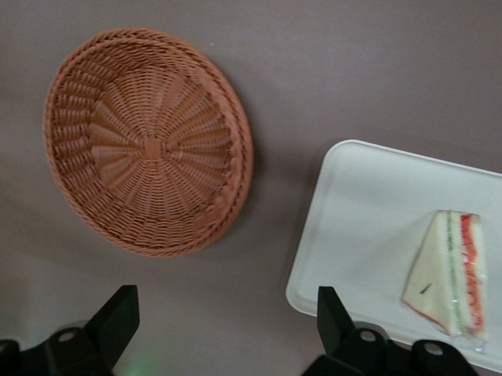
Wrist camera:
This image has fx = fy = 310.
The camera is 40 cm above the table.
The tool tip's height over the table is 27 cm.
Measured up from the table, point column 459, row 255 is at 4 cm.
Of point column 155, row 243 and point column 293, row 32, point column 155, row 243 is higher.
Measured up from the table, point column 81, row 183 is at 3 cm.
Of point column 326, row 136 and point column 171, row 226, point column 171, row 226 is higher.
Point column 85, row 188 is 3 cm above the table.
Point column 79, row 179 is 3 cm above the table.
